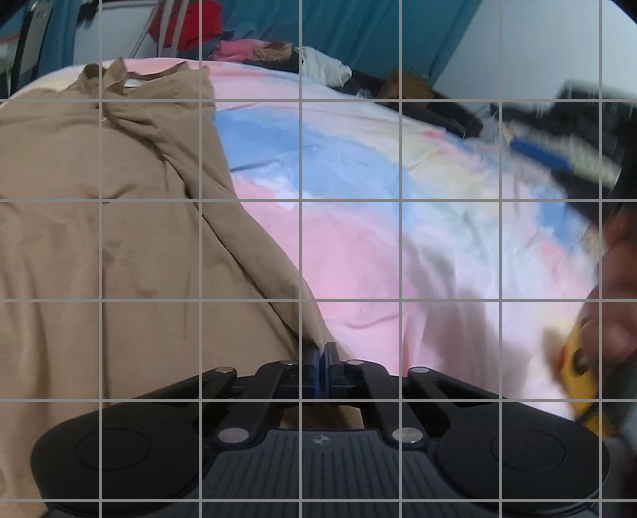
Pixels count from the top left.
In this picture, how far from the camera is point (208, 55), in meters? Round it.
1.2 meters.
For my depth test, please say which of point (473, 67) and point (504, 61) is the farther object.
Point (473, 67).
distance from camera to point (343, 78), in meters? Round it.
1.2 meters.
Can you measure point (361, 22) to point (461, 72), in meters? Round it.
0.8 meters.
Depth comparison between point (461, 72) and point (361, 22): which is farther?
Point (461, 72).
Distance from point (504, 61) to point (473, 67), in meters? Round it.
0.3 meters.
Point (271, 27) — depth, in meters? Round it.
1.3 meters.
